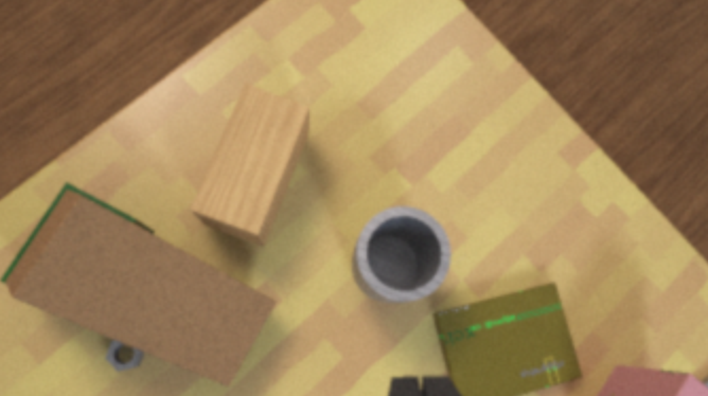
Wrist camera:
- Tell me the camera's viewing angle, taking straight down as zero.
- Approx. 13°
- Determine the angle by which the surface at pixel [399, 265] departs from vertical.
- Approx. 90°
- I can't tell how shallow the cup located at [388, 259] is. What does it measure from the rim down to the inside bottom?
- Approx. 0.054 m
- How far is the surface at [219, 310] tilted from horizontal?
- Approx. 32°
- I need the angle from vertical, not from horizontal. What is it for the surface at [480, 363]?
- Approx. 90°
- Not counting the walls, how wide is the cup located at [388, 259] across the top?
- Approx. 0.036 m
